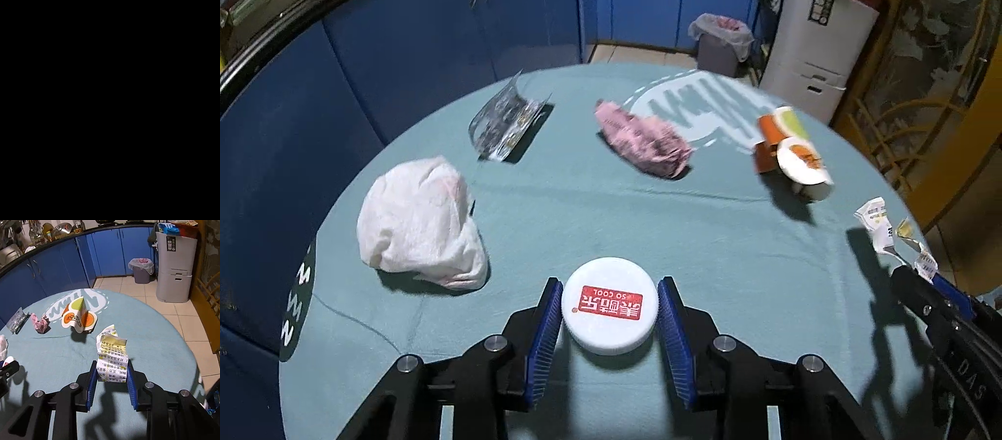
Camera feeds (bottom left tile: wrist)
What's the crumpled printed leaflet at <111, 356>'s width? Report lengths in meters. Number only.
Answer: 0.028
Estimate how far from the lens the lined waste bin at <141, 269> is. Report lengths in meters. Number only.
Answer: 1.249
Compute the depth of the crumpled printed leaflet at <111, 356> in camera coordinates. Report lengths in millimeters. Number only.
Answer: 111
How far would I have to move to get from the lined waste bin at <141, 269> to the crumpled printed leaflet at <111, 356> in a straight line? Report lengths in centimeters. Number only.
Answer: 142.6
